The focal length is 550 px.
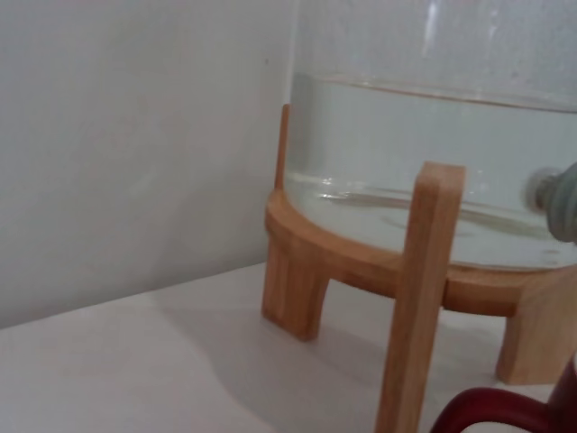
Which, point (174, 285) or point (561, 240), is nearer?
point (561, 240)

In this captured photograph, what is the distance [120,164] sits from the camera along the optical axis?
356 millimetres

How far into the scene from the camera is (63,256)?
0.353m

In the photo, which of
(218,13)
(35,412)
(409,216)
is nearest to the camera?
(409,216)

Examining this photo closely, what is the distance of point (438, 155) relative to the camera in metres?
0.231

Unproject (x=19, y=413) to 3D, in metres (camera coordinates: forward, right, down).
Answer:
(0.262, -0.124, 0.092)

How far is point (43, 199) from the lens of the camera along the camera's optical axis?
1.091ft

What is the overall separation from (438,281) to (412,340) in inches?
0.84

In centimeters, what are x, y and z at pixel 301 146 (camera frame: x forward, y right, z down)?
(25.9, 0.9, -3.4)

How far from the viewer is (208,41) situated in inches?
14.44

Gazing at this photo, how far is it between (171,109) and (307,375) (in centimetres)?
19.2

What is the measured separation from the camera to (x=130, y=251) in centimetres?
38.5

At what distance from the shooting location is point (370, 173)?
0.247 m

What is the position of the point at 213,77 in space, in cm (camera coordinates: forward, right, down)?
(37.9, -4.8, -9.8)

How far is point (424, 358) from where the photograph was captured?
7.27 inches

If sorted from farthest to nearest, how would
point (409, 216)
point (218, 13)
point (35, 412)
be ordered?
1. point (218, 13)
2. point (35, 412)
3. point (409, 216)

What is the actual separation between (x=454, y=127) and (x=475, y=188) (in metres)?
0.027

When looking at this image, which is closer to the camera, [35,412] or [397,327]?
[397,327]

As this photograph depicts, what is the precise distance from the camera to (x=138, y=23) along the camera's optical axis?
13.02 inches

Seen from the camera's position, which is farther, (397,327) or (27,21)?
(27,21)

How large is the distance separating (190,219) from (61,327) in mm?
119

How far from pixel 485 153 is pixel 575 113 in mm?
35

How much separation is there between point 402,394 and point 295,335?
16.8 cm
